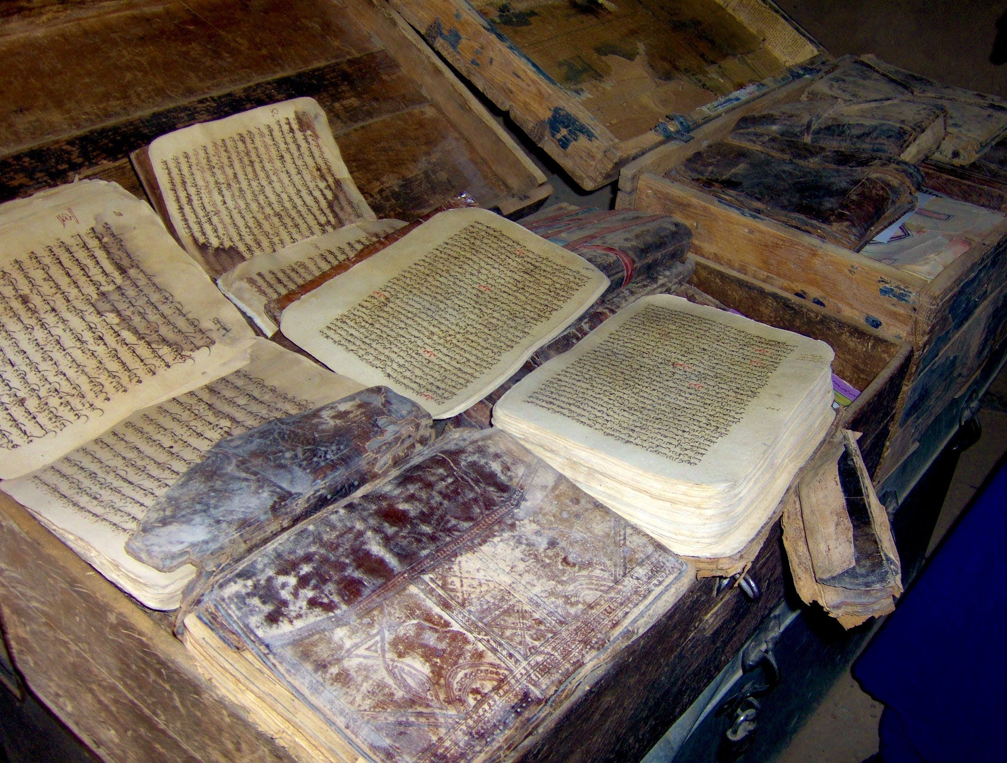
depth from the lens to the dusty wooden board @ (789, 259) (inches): 33
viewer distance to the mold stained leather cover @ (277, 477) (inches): 22
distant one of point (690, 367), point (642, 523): point (690, 367)
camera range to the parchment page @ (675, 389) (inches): 26
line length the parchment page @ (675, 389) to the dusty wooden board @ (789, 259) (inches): 9
